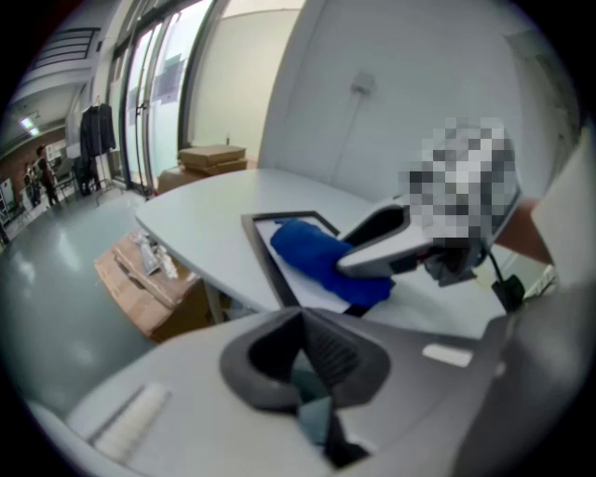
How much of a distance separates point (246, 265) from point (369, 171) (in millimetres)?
645

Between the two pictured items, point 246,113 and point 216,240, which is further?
point 246,113

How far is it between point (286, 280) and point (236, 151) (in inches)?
25.94

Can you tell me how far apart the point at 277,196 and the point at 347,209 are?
21.2 cm

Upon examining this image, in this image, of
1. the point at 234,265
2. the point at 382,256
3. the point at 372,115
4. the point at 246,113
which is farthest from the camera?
the point at 246,113

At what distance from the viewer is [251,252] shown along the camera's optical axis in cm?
18.0

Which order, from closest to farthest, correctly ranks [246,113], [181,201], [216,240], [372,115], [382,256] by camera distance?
1. [382,256]
2. [216,240]
3. [181,201]
4. [372,115]
5. [246,113]

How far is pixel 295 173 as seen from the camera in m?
0.639

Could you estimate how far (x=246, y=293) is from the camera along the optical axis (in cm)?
13.3

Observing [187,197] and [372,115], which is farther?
[372,115]

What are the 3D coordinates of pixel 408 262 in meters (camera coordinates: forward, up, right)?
(0.097, -0.019, 0.090)

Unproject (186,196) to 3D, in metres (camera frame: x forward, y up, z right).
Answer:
(0.252, 0.093, -0.241)

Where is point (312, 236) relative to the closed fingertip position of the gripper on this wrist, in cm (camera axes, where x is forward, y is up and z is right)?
(2.8, 5.6, 0.6)

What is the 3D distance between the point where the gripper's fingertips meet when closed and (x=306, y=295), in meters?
0.027

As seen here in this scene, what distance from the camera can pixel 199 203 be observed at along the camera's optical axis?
242 millimetres

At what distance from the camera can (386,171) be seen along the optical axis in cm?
53.7

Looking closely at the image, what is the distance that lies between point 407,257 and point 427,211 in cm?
4.8

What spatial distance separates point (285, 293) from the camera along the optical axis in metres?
0.133

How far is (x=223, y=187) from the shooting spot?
325mm

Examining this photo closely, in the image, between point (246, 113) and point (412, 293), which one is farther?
point (246, 113)

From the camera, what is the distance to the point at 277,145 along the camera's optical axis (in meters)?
0.574

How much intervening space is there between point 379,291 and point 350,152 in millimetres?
617

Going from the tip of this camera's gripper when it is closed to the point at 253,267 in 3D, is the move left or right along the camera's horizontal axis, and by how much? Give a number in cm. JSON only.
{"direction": "left", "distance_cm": 6.0}

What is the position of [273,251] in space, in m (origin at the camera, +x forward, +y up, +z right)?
(0.177, -0.016, -0.031)

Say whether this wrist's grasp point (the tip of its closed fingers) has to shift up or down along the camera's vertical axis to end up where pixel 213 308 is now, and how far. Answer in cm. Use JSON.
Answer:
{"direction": "down", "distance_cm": 21.8}

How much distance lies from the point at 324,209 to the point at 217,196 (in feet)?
0.858

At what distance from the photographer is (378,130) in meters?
0.461
